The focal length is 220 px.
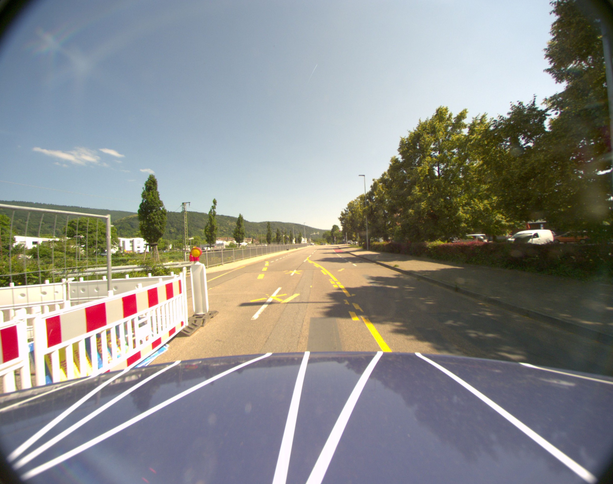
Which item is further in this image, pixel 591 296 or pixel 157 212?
pixel 157 212

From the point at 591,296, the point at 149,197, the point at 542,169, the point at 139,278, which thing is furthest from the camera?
the point at 149,197

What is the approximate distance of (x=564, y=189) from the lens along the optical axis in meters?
5.81

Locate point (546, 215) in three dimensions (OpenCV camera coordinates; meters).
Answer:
(7.34, -0.90, 6.62)

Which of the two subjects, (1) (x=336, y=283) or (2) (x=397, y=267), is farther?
(2) (x=397, y=267)

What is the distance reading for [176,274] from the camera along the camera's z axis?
11373mm

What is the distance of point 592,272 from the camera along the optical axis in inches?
216

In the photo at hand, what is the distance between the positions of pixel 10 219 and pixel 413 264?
335ft

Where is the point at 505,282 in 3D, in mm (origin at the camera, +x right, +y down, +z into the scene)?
(6286, 1196, 6852)

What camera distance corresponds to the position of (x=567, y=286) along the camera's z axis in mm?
5929

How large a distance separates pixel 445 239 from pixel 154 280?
20.6 m

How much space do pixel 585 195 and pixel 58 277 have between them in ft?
59.0

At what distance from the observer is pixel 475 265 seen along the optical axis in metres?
9.54

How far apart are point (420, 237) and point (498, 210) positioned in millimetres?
12030

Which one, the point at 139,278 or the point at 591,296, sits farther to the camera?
the point at 139,278

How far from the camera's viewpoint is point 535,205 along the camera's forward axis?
6651 mm

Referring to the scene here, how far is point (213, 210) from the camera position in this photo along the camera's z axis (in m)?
20.4

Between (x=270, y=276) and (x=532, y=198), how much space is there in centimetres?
1042

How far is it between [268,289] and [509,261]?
8902mm

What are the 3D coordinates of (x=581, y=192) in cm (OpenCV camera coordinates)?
(709, -134, 557)

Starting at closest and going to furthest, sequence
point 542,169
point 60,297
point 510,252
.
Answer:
point 60,297 → point 542,169 → point 510,252

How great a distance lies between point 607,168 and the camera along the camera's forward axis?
211 inches

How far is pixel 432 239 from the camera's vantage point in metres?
17.7
